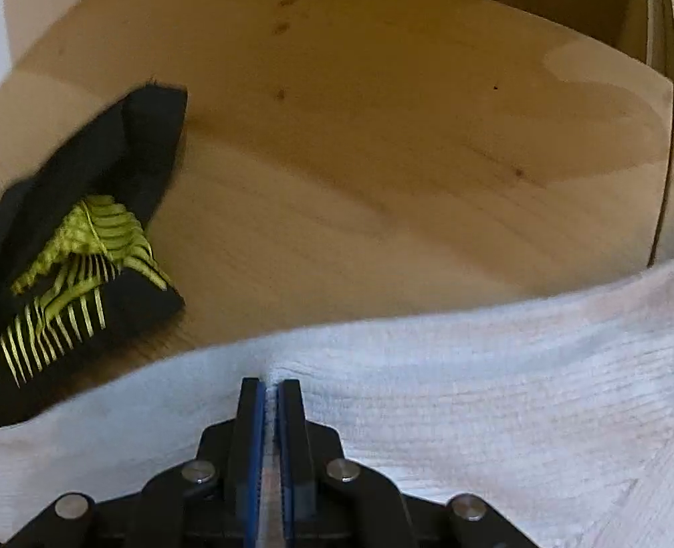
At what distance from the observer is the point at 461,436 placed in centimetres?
13.4

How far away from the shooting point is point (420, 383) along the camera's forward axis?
0.14m

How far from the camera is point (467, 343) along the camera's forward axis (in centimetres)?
14.8

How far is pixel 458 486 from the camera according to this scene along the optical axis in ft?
0.41

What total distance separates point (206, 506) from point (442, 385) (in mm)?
98

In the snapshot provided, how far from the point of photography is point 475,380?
0.14 metres

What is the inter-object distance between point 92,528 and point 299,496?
41 millimetres

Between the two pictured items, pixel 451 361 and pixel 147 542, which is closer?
pixel 147 542

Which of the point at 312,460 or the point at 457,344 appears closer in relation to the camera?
the point at 312,460

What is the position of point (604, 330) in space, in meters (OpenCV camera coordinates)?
(0.113, 0.022, 0.144)

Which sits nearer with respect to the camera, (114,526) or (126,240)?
(114,526)

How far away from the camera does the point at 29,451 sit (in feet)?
0.42

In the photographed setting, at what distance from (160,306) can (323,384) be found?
0.08 metres

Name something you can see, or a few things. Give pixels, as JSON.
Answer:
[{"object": "wooden counter", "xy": [403, 158]}]

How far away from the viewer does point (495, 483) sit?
0.409 feet

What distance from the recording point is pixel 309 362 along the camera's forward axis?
14.3 centimetres

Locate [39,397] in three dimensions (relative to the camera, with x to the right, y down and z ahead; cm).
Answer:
(-14.1, 6.0, 15.4)

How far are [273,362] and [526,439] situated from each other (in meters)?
0.10
